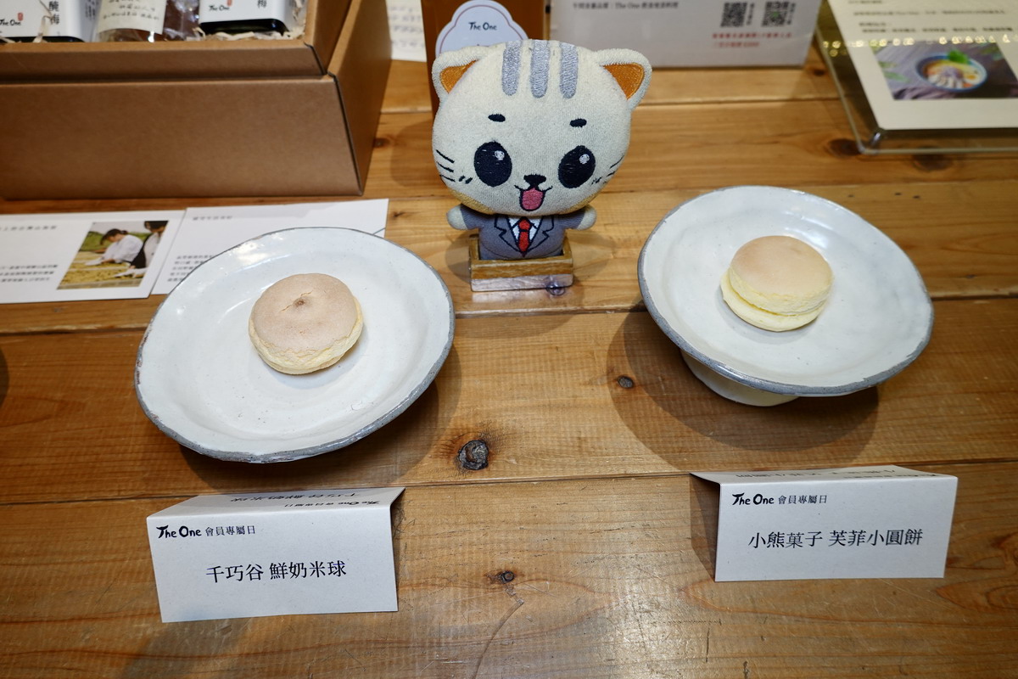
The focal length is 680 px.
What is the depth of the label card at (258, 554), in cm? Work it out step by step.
Opposite edges: (152, 560), (392, 548)
Real size ~ 11.0 cm
Apparent size = sqrt((392 - 152)**2 + (560 - 548)**2) = 240 px
Distance from the camera = focal length * real size / apparent size = 680 * 11.0 / 240 = 31.2 cm
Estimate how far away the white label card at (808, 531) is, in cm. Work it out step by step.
Opposite edges: (717, 524), (951, 521)
Real size ~ 10.9 cm
Apparent size = sqrt((951 - 717)**2 + (524 - 521)**2) = 234 px
Distance from the camera = focal length * real size / apparent size = 680 * 10.9 / 234 = 31.7 cm
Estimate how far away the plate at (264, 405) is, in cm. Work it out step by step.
Opposite edges: (139, 345), (452, 345)
Real size ~ 16.9 cm
Apparent size = 452 - 139 = 313 px
Distance from the camera = focal length * real size / apparent size = 680 * 16.9 / 313 = 36.7 cm
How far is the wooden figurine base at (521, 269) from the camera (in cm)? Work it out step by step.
Opposite edges: (468, 263), (573, 263)
Real size ~ 6.8 cm
Apparent size = 573 - 468 = 105 px
Distance from the camera = focal length * real size / apparent size = 680 * 6.8 / 105 = 44.0 cm
